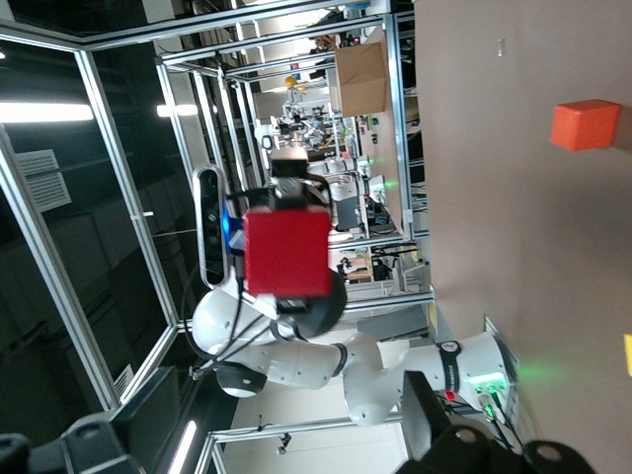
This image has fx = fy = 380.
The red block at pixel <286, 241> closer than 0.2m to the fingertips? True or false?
true
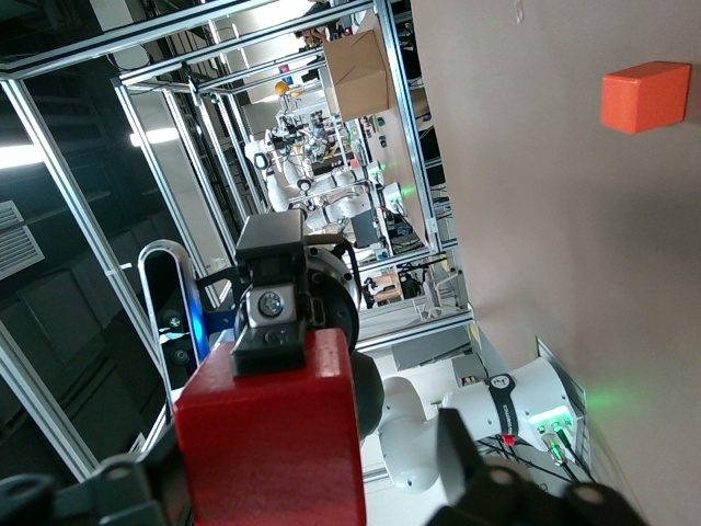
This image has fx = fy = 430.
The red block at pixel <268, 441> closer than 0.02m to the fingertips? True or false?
false
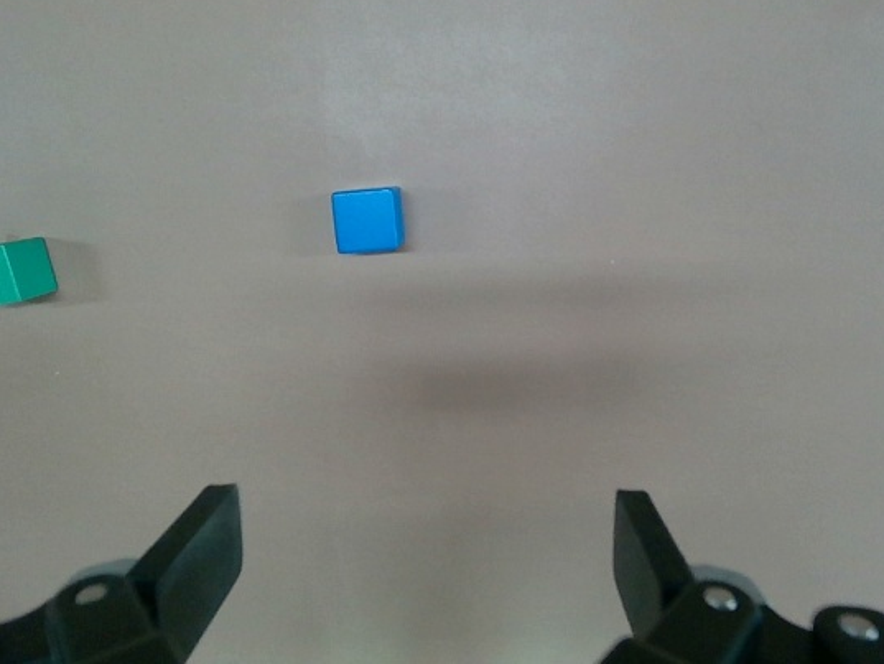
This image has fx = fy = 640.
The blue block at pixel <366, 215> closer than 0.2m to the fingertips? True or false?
false
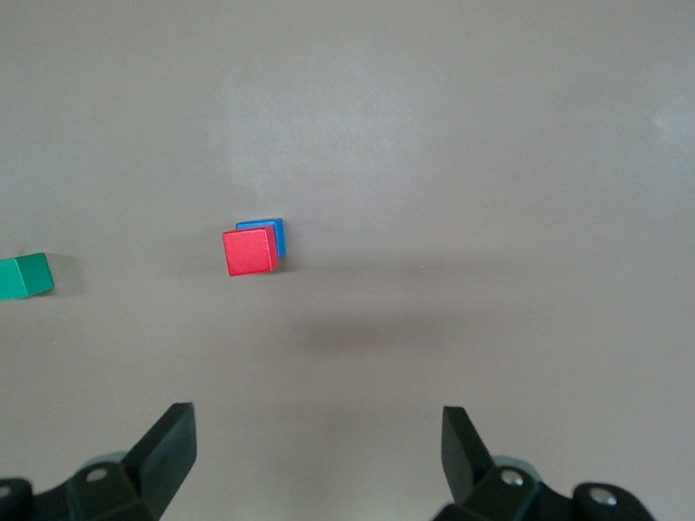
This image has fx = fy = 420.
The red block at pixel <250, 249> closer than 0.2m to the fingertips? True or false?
false
